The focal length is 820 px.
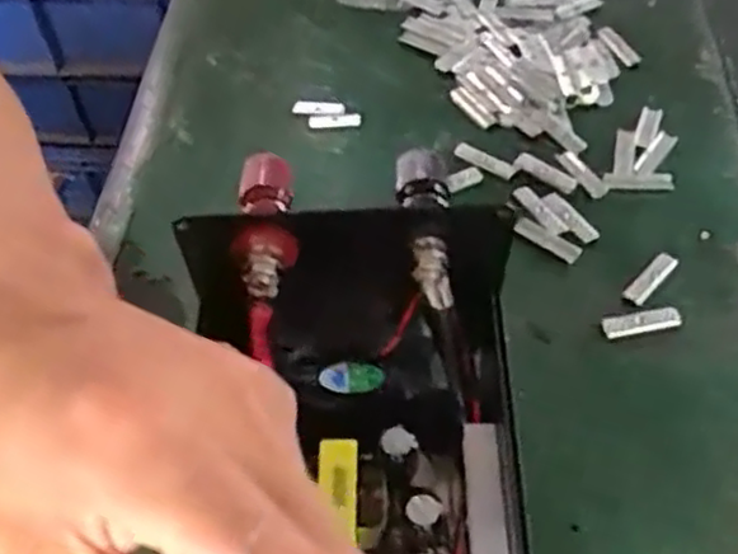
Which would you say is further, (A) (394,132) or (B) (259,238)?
(A) (394,132)

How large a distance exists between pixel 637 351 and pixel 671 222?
2.79 inches

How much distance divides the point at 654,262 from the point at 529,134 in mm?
91

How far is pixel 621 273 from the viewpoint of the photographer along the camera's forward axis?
13.44 inches

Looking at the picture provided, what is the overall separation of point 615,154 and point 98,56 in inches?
20.95

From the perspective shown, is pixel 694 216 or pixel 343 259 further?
pixel 694 216

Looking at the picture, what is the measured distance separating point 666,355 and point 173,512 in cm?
22.9

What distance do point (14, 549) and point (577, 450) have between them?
195 mm

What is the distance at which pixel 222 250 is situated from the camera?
0.776 feet

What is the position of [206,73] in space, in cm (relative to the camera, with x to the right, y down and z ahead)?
(-8.5, -10.7, 43.0)

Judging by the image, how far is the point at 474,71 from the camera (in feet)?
1.36

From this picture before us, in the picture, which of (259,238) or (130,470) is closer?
(130,470)

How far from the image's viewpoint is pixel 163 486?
14.5 centimetres

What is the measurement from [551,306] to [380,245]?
0.13 meters

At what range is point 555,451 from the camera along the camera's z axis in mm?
294

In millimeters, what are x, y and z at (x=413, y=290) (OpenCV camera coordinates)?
(13, 4, 239)

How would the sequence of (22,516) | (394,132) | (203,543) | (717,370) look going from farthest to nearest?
1. (394,132)
2. (717,370)
3. (22,516)
4. (203,543)

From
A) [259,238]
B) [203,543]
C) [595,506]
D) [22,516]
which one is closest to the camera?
[203,543]

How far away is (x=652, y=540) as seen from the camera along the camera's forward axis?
275 mm

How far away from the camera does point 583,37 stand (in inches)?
16.88

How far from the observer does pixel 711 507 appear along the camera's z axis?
28.0 cm

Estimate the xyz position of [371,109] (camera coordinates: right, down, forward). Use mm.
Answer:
(1, -83, 409)

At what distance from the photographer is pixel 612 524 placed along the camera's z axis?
27.8 cm
